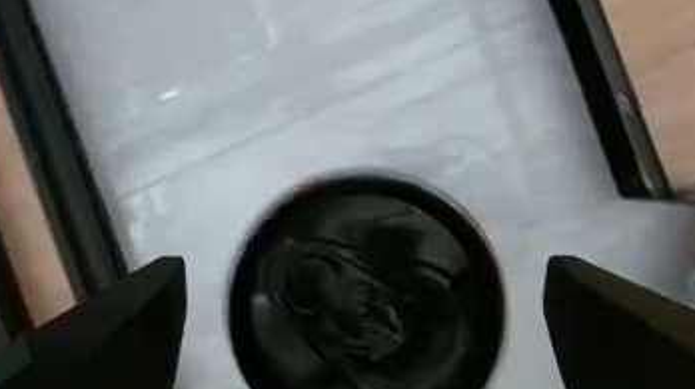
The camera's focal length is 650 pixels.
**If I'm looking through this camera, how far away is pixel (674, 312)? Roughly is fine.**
9 centimeters.

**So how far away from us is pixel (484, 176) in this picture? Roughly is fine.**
28 centimeters.

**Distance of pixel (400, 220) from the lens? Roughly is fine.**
27 centimeters.

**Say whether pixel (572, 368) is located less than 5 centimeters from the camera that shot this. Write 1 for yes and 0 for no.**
0

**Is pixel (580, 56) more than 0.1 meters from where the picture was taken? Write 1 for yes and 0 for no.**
1

